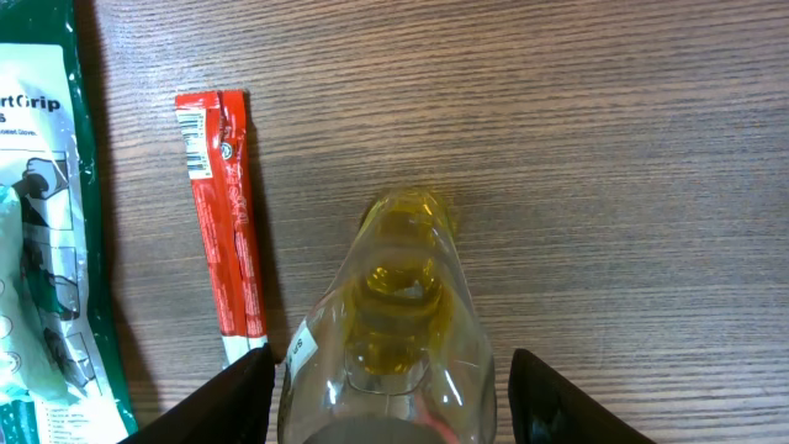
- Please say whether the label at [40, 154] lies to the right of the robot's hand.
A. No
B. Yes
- A
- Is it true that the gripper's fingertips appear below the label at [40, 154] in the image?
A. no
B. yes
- B
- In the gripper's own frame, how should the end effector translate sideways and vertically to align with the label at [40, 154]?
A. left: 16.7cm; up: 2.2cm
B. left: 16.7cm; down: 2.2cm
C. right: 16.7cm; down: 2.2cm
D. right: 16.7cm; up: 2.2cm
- A
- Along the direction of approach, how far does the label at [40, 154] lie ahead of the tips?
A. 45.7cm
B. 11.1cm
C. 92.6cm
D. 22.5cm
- B
